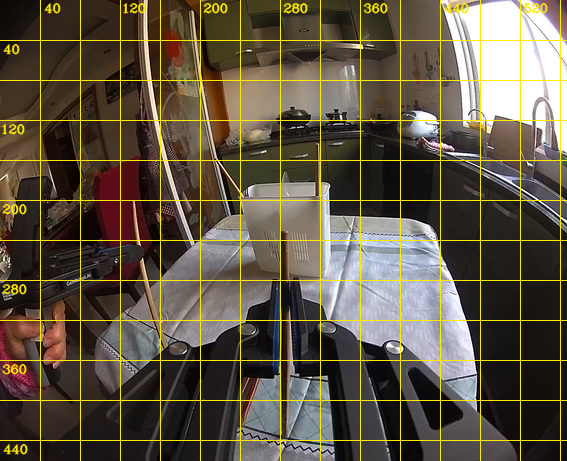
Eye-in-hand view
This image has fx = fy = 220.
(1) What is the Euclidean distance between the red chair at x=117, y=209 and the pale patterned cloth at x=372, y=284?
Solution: The Euclidean distance from the red chair at x=117, y=209 to the pale patterned cloth at x=372, y=284 measures 112.4cm.
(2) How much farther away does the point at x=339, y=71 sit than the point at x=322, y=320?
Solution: The point at x=339, y=71 is farther from the camera than the point at x=322, y=320 by 167.2cm.
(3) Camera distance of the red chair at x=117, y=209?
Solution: The depth of the red chair at x=117, y=209 is 86.1cm.
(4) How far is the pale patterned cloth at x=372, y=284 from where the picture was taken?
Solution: Along the camera's viewing axis, the pale patterned cloth at x=372, y=284 is 34.5cm out.
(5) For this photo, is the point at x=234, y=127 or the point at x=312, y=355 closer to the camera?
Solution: Comparing the point at x=234, y=127 with the point at x=312, y=355, the nearer to the camera is the point at x=312, y=355.
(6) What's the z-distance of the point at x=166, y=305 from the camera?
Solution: The camera sees the point at x=166, y=305 at a depth of 36.9cm.
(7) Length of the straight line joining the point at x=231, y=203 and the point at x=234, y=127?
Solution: The 3D distance between the point at x=231, y=203 and the point at x=234, y=127 comes to 84.9cm.
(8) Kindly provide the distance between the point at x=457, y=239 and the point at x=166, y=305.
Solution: The Euclidean distance from the point at x=457, y=239 to the point at x=166, y=305 measures 112.5cm.
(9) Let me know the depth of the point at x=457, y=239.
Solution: Relative to the camera, the point at x=457, y=239 sits at a depth of 77.3cm.
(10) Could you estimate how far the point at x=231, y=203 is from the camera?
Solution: The distance between the camera and the point at x=231, y=203 comes out to 192.9cm.
